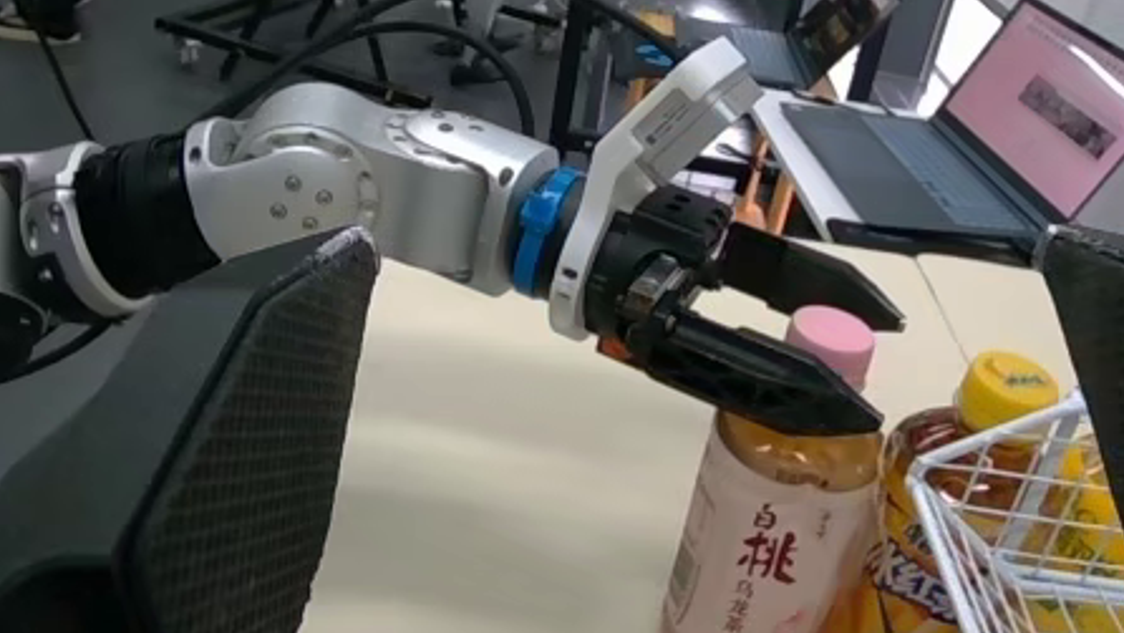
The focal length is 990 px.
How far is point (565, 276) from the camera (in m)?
0.343
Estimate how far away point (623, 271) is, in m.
0.341
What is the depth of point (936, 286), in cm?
71.9
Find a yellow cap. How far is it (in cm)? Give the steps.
Position in the image: (1006, 387)
Endpoints: (955, 402), (1043, 370)
Size in pixels = sqrt((1043 - 955)^2 + (402 - 370)^2) = 94 px
True size: about 3.2 cm
Distance from the camera = focal length * true size / size in pixels = 990 * 3.2 / 94 = 33.7 cm
